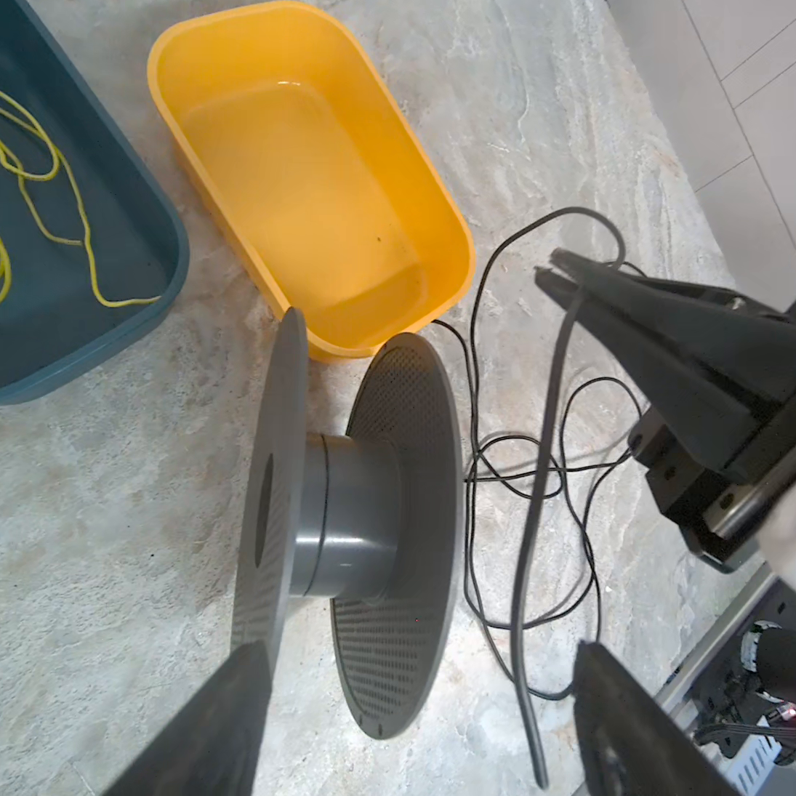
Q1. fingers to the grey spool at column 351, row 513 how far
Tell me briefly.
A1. Approximately 14.3 cm.

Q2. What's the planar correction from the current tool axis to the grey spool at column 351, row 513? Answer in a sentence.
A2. Move the gripper 3.1 cm left and 6.7 cm down.

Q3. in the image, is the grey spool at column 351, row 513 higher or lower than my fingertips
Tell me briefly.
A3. The grey spool at column 351, row 513 is higher in the image.

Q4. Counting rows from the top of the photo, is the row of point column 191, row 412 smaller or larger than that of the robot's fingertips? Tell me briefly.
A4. The row number is smaller for point column 191, row 412.

